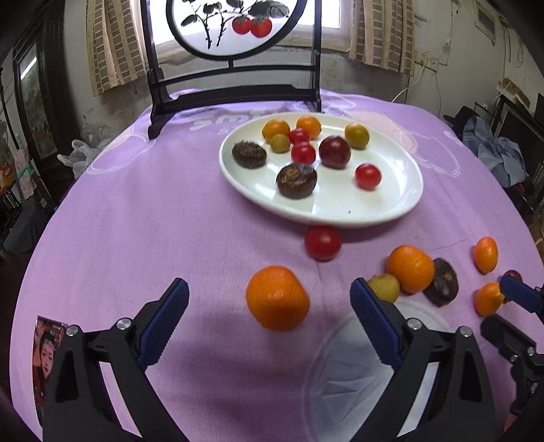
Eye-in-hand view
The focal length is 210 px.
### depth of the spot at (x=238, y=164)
0.247 m

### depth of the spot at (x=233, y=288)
0.163 m

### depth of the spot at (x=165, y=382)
0.108 m

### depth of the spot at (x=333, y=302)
0.153 m

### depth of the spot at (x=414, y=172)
0.215 m

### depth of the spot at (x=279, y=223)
0.206 m

